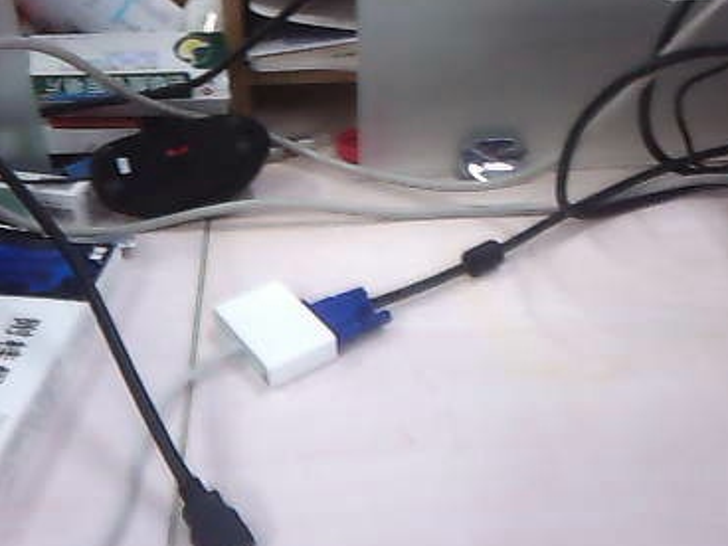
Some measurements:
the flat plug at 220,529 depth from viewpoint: 352 millimetres.
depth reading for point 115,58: 594 millimetres.
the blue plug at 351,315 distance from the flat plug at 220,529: 142 millimetres.
